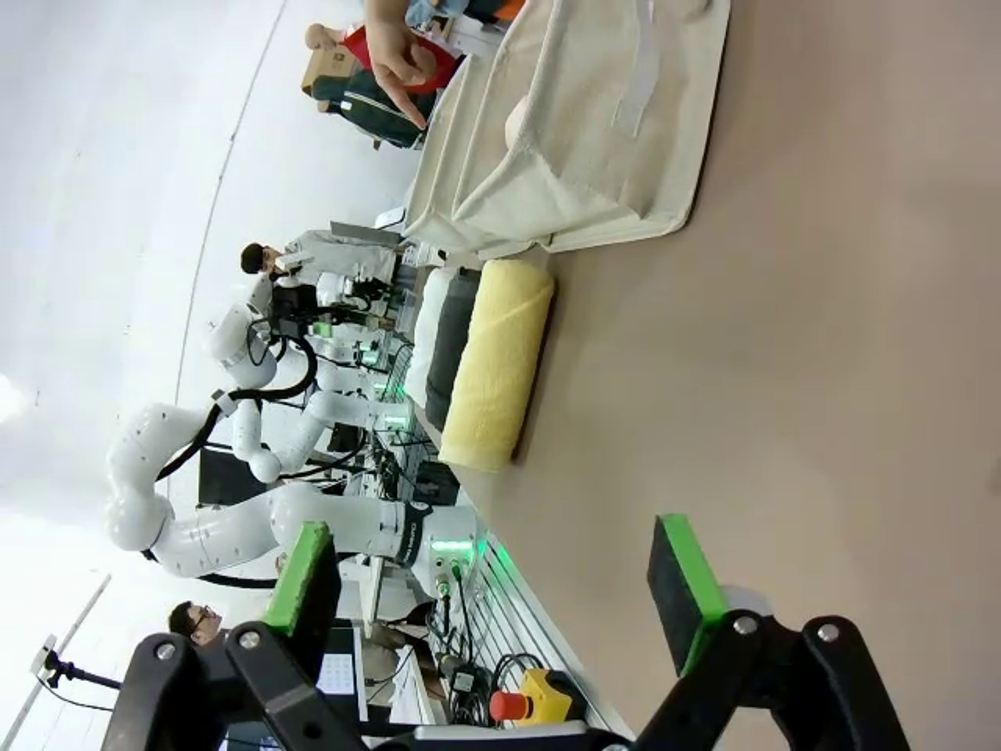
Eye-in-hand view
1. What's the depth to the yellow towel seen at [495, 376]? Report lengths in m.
0.556 meters.
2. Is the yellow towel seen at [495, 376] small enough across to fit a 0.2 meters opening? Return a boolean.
True
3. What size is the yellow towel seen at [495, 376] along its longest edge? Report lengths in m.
0.209 meters.
